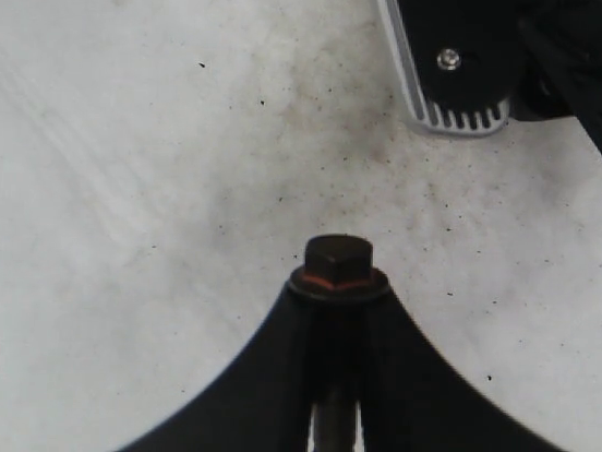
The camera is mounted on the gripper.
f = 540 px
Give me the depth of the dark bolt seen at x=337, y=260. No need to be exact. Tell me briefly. The dark bolt seen at x=337, y=260 is at a depth of 10 centimetres.
